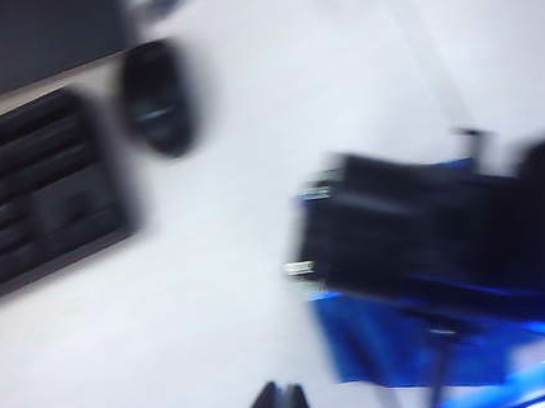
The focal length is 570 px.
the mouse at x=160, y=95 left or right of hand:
Left
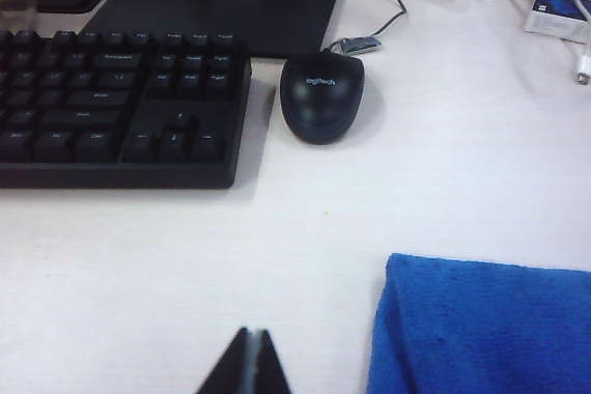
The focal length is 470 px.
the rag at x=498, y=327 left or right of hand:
Right
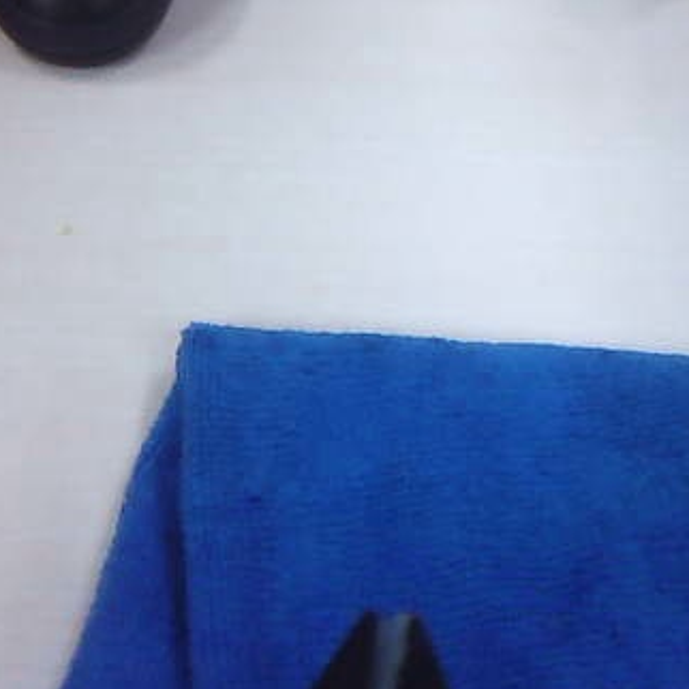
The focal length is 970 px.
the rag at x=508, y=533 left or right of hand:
Right
